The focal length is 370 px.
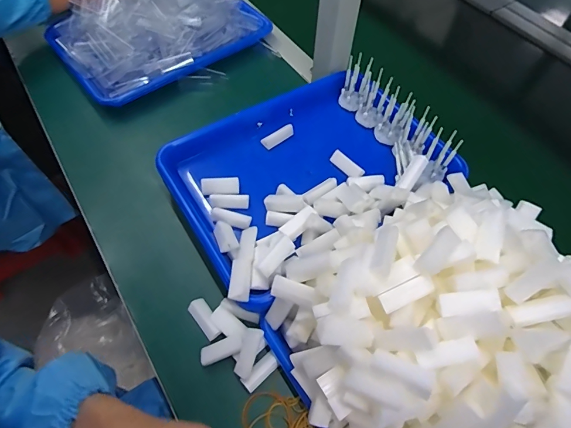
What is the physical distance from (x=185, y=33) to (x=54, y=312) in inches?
27.00

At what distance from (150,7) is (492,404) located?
69.3cm

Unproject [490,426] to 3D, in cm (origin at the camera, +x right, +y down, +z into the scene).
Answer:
(14.7, 15.2, 26.6)

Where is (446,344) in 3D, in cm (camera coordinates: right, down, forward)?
(12.4, 10.1, 28.6)

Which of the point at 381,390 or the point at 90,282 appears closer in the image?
the point at 381,390

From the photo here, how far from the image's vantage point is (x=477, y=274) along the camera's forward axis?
0.303 meters

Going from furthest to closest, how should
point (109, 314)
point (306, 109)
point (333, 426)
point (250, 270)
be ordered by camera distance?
1. point (109, 314)
2. point (306, 109)
3. point (250, 270)
4. point (333, 426)

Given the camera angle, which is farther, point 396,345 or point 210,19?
point 210,19

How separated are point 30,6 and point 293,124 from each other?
1.593ft

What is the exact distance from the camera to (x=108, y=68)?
22.98 inches

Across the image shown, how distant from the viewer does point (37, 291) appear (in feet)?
3.992

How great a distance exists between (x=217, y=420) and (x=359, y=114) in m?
0.431

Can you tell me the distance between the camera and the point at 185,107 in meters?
0.610

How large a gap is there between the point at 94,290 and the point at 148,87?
2.034ft

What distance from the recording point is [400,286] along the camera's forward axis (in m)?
0.307

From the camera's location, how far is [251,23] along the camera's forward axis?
0.669 m

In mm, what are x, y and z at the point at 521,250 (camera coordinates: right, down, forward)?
(196, 30, 308)

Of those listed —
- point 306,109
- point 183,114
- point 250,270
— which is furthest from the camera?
point 183,114

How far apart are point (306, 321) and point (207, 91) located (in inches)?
17.18

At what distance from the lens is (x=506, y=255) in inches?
12.67

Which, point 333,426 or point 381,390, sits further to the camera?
point 333,426

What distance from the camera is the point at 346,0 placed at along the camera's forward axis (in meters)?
0.491

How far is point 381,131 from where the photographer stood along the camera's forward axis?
51.6 cm
